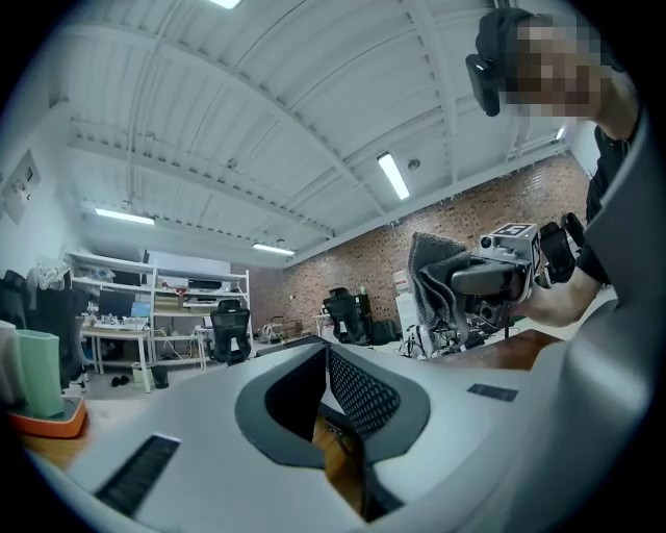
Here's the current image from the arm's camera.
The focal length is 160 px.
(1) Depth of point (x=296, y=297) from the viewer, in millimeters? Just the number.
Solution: 5365
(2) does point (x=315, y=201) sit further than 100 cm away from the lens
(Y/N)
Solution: Y
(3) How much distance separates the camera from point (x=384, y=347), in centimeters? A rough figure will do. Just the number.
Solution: 292
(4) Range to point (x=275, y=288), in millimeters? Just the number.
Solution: 5666
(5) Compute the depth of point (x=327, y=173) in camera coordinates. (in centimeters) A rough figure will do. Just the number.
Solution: 262
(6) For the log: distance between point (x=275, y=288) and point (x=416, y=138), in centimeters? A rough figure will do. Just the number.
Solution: 591
